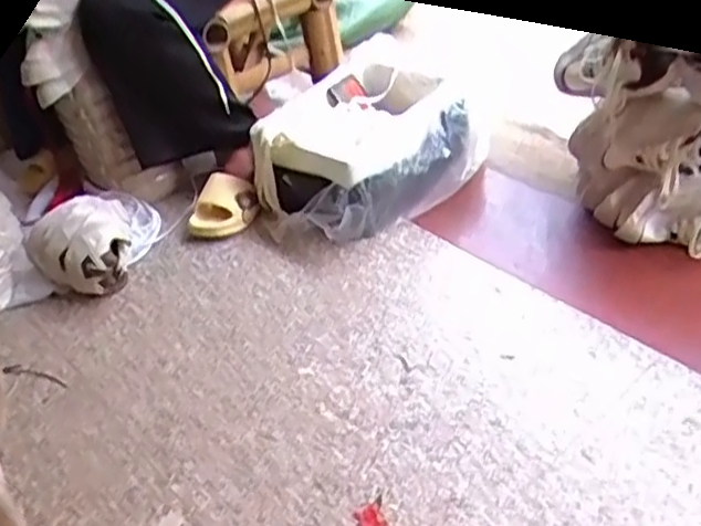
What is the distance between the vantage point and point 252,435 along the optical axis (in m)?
1.02

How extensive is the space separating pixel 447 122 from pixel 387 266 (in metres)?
0.29

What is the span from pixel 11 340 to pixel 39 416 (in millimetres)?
221

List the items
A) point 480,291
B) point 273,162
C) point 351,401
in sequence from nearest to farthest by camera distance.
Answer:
1. point 351,401
2. point 480,291
3. point 273,162

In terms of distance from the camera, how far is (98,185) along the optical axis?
4.820ft

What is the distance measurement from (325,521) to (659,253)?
0.70 m

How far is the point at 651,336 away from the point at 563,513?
618mm

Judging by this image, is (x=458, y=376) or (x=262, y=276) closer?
(x=458, y=376)

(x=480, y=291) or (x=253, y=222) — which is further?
(x=253, y=222)

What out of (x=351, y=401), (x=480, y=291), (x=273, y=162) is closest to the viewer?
(x=351, y=401)

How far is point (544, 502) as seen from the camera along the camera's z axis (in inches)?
34.77

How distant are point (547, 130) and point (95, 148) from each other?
0.88 m

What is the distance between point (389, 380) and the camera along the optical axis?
106.7 centimetres

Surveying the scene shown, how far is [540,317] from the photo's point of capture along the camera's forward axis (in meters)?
1.13

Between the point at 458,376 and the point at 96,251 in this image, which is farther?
the point at 96,251

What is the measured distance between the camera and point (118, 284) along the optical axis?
1303 millimetres

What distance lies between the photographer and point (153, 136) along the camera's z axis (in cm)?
139.7

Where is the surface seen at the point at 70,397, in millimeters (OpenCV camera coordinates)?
(-428, 205, 1122)

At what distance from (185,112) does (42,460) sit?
658mm

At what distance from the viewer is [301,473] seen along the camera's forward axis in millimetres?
959

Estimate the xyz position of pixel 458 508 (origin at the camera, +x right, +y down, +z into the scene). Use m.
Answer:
(0.130, 0.297, 0.886)

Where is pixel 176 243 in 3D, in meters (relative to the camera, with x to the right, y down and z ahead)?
(-0.330, -0.037, 1.393)

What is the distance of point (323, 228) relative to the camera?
1.28 metres
